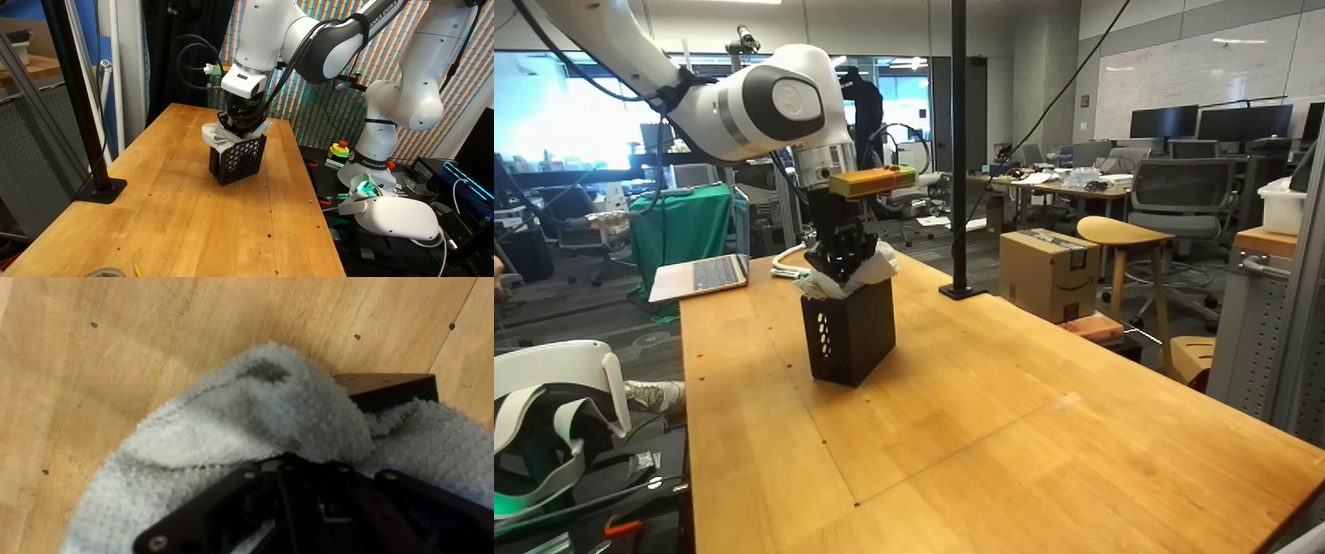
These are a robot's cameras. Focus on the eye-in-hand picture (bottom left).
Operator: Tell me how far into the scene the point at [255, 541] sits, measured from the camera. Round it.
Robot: 12 cm.
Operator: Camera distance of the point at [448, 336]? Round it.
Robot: 27 cm.
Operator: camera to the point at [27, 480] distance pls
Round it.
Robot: 29 cm.
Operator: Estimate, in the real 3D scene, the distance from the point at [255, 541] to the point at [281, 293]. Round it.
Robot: 22 cm.
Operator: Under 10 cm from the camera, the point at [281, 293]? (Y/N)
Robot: N.
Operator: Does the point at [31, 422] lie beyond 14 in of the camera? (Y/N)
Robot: N.
